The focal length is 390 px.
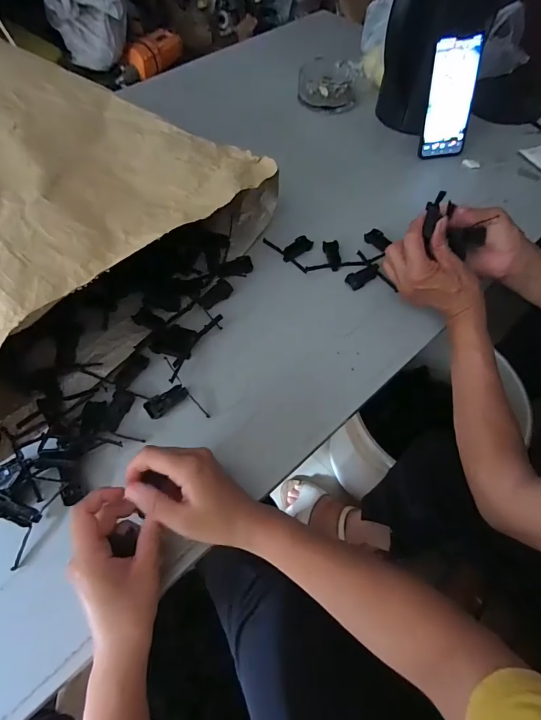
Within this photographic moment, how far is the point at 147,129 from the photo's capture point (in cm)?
49.7

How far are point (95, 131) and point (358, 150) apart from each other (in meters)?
0.488

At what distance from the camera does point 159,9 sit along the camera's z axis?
165.5cm

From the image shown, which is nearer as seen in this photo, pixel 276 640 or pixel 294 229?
pixel 276 640

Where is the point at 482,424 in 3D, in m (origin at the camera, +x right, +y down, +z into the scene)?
(0.225, 0.068, 0.410)

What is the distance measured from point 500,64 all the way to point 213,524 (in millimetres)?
950

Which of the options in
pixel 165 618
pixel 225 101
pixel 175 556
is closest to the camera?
pixel 175 556

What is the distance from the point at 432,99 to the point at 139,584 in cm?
75.6

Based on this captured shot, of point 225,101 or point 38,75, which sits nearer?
point 38,75

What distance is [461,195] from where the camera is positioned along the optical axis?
2.059 ft

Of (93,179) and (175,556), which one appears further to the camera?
(93,179)

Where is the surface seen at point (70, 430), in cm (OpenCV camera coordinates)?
(-20.5, 7.2, 39.5)

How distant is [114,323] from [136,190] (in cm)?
15.6

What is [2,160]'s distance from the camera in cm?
40.0

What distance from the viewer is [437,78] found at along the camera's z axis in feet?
1.951

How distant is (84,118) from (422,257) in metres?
0.440

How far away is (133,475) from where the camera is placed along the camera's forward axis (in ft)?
1.070

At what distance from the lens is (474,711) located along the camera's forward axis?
240mm

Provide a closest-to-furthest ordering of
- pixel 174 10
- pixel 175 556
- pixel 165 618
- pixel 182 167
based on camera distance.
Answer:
pixel 175 556
pixel 182 167
pixel 165 618
pixel 174 10

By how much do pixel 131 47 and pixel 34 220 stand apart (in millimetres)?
1728

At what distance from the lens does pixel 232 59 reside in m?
0.738

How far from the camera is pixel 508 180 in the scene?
633mm

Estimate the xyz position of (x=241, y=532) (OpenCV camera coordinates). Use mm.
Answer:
(-24, 142, 317)
